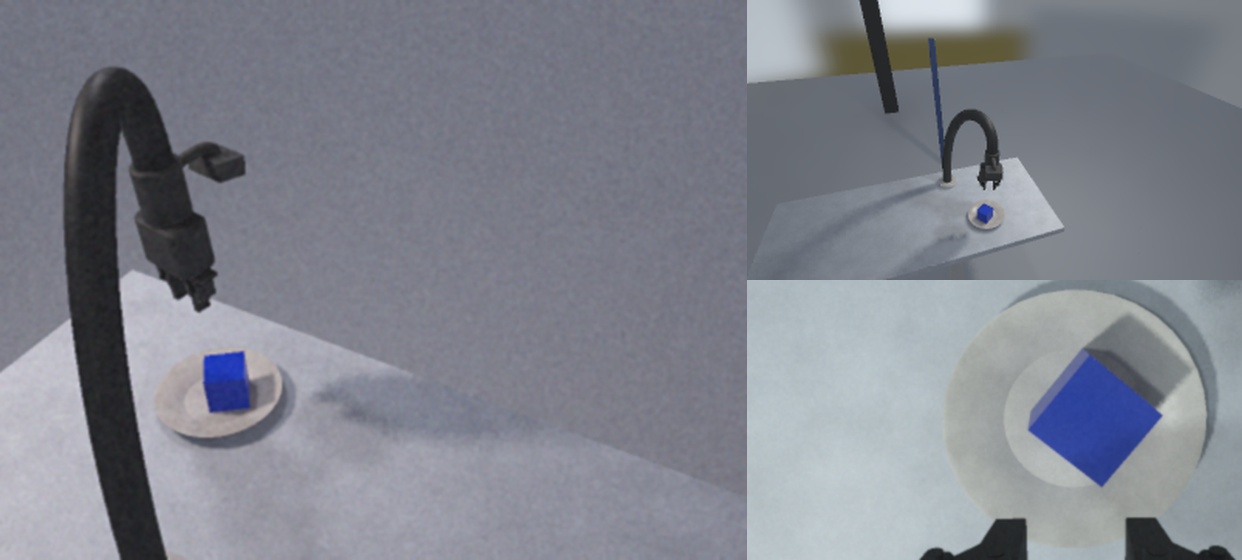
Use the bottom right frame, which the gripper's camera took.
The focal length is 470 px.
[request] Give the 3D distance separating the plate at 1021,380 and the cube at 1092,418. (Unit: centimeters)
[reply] 6.5 cm
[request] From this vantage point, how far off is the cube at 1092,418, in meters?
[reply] 0.236 m
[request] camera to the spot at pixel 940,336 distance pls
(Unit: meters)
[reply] 0.291 m
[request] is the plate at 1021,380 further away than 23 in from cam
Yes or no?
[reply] No
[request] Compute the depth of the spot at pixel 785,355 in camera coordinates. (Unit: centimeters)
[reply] 30.4 cm
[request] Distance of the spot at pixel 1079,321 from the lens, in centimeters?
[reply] 26.7 cm
